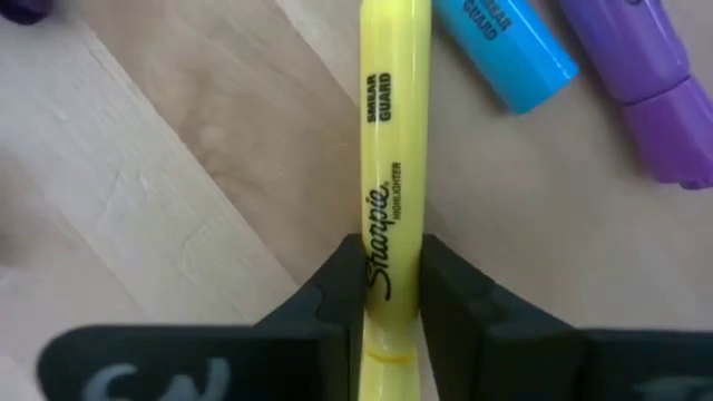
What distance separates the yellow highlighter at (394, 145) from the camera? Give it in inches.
3.2
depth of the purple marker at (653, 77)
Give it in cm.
8.6
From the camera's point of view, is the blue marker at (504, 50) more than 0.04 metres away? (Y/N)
Y
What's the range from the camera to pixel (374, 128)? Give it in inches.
3.3
